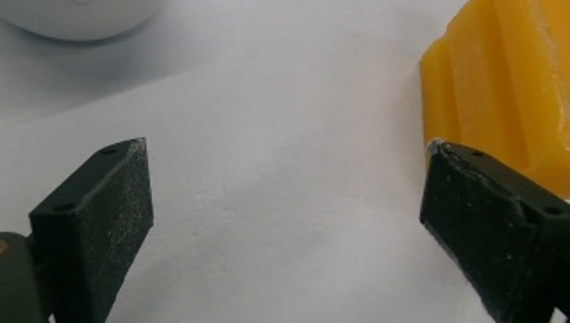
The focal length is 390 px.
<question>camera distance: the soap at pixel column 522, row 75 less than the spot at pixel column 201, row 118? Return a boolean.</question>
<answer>true</answer>
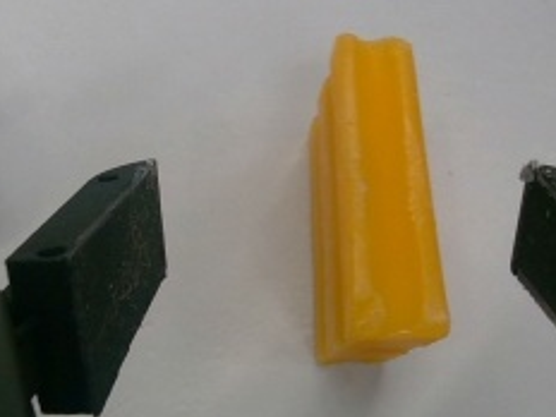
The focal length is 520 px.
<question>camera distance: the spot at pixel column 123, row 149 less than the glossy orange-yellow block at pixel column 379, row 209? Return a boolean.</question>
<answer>false</answer>
